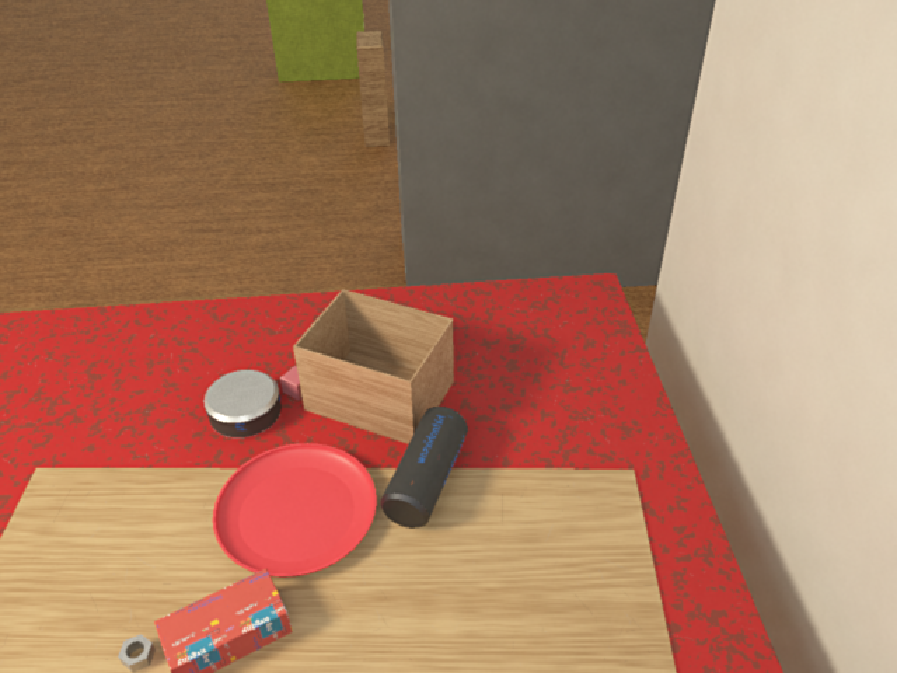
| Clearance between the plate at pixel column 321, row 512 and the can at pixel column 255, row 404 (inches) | 1.6 |
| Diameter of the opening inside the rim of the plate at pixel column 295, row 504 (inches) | 6.4 |
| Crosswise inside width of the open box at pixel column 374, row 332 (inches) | 4.3 |
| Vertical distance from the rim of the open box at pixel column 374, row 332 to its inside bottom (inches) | 3.9 |
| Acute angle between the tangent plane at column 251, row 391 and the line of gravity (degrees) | 90 |
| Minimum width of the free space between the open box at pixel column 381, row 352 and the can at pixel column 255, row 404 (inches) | 1.1 |
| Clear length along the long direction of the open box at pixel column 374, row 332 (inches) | 5.6 |
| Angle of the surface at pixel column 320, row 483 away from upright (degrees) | 90 |
